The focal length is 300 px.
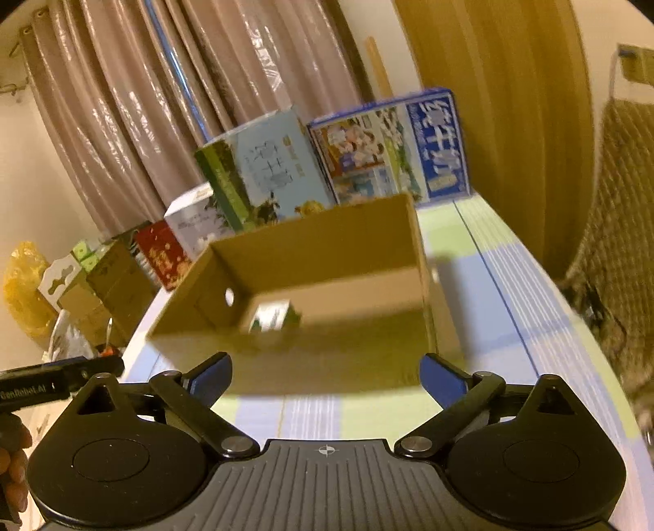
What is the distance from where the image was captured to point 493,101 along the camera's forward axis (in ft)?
1.698

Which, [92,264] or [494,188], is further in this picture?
[92,264]

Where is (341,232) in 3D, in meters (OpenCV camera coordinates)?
(0.021, -0.072, 0.434)

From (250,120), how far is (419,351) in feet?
4.517

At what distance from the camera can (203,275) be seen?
457mm

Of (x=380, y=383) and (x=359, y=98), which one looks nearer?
(x=380, y=383)

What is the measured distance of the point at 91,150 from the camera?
1.293m

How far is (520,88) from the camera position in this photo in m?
0.489

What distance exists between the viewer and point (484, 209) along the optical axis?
20.25 inches

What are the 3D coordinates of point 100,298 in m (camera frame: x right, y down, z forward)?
(-0.921, 0.064, 0.997)

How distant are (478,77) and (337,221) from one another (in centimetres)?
47.9

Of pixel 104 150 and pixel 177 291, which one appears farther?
pixel 104 150

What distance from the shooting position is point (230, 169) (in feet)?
1.697

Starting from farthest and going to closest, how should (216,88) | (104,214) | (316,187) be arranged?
1. (104,214)
2. (216,88)
3. (316,187)

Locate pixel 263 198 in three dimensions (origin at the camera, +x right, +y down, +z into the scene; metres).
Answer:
(-0.120, -0.160, 0.558)

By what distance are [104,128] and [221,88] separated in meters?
0.722

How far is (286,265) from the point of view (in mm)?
491

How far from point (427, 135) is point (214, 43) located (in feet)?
3.951

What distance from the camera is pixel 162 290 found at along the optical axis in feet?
2.346

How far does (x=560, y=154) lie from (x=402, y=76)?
464mm

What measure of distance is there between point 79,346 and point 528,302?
1.415m

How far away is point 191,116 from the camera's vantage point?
3.992ft

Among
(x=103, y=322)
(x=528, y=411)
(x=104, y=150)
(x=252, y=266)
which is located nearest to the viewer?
(x=528, y=411)
